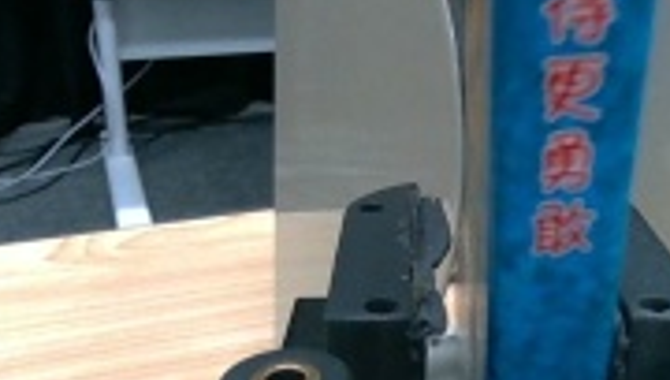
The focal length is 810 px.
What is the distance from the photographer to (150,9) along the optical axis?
1898 mm

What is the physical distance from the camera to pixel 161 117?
2.19 m

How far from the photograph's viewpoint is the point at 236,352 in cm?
30.4

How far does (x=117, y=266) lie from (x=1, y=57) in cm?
179.9

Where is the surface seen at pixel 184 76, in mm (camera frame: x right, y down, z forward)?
(-378, -286, 2188)

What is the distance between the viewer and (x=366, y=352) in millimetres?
80

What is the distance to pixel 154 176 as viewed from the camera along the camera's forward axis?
1957 millimetres

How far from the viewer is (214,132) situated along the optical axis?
7.180 ft

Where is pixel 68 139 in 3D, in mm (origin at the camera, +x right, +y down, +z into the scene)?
(-632, -114, 2062)

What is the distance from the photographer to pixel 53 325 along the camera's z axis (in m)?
0.32

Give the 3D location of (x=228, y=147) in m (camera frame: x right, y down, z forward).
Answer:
(-0.259, -0.103, 2.115)

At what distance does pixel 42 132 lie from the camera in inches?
83.90

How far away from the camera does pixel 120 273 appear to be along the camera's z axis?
35.0 centimetres
